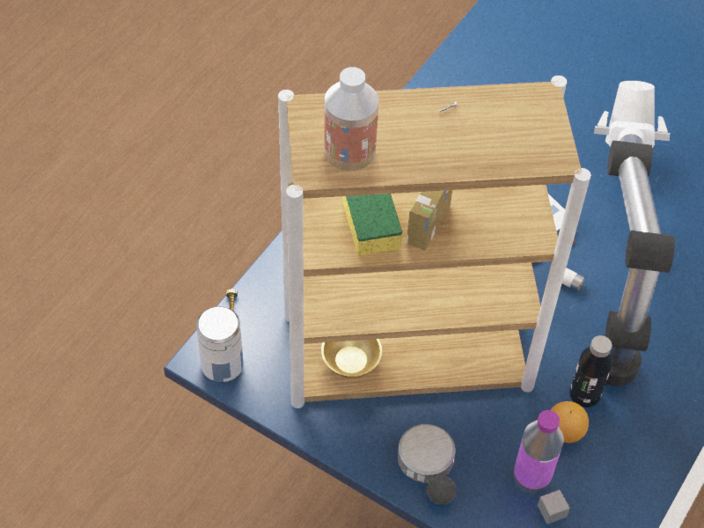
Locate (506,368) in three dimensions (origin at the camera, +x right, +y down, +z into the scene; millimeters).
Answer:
(242, 164, 2087)

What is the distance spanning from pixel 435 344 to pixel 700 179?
604 millimetres

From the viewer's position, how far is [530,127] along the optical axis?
1707 mm

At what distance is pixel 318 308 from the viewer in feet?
6.369

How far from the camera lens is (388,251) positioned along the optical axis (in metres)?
1.796

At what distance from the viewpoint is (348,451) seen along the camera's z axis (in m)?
2.014

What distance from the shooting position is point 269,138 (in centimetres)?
323.4

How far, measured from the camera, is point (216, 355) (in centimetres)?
201.0

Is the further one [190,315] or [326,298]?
[190,315]

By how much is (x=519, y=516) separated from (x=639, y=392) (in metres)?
0.295

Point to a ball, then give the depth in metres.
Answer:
(441, 490), 1.935 metres

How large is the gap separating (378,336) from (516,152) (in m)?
0.386

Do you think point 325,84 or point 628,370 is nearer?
point 628,370

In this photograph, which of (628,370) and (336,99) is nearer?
(336,99)

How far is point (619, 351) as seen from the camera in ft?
6.683

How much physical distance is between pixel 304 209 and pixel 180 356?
405 mm

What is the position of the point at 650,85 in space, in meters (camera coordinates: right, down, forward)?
(0.510, -0.304, 2.274)

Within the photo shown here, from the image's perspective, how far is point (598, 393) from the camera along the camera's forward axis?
2.042 metres
